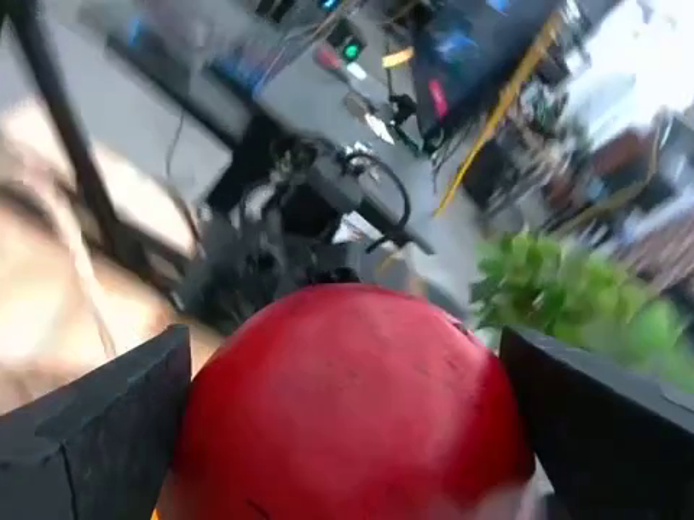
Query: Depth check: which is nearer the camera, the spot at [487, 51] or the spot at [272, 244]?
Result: the spot at [272, 244]
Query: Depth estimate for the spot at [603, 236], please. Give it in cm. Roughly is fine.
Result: 471 cm
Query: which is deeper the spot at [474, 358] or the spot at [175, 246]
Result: the spot at [175, 246]
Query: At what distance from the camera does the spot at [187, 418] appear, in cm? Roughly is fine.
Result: 9 cm
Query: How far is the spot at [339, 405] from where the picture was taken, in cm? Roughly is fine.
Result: 8 cm
